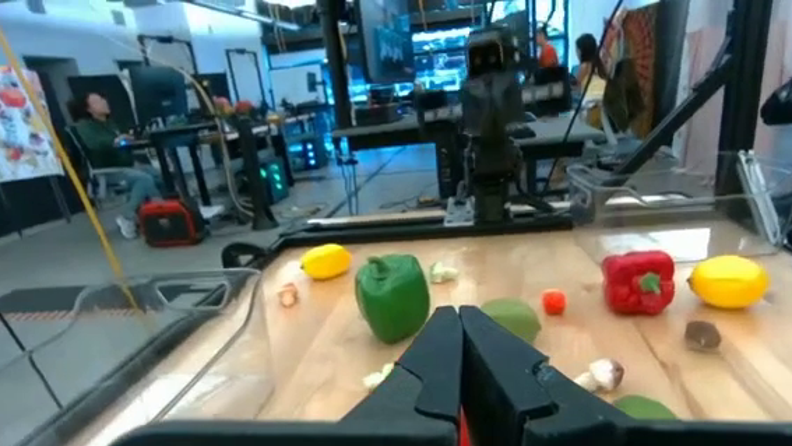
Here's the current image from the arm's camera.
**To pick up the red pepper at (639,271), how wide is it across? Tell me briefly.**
Probably around 0.066 metres.

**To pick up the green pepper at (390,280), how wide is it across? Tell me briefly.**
Probably around 0.070 metres.

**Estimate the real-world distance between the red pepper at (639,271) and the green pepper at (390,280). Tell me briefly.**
0.249 metres or so.

